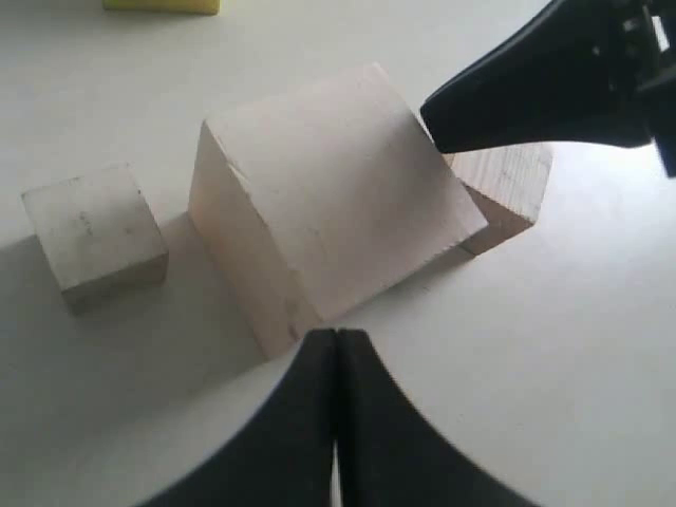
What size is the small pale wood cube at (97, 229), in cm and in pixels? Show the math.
Physical size ≈ 4.4 cm
Edges: (75, 177), (122, 287)
Size in pixels = √((122 - 75)² + (287 - 177)²) = 120 px
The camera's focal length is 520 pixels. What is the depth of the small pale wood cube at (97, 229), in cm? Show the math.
Depth = focal length · physical size / size in pixels = 520 · 4.4 / 120 = 19.1 cm
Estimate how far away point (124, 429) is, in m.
0.203
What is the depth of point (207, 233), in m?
0.227
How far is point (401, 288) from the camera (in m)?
0.265
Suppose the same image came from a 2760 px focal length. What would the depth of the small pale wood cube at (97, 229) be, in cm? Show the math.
Depth = focal length · physical size / size in pixels = 2760 · 4.4 / 120 = 101.2 cm
